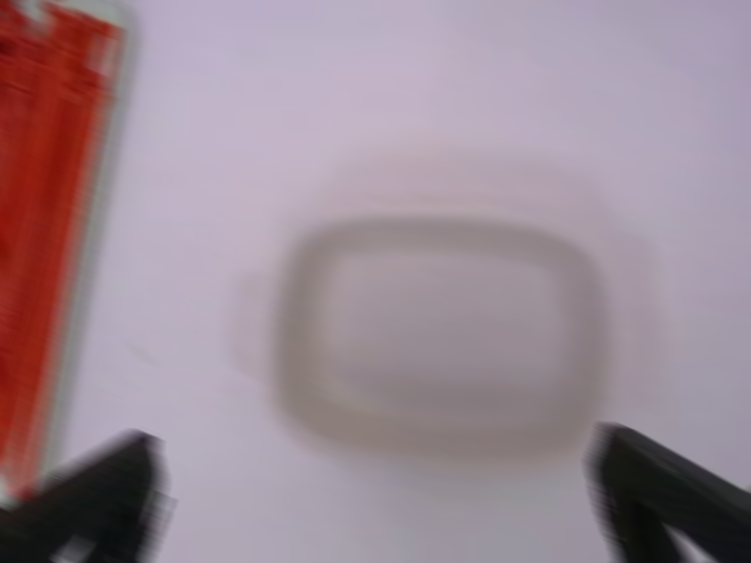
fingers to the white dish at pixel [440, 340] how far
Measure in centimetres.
My estimate: 20.0cm.

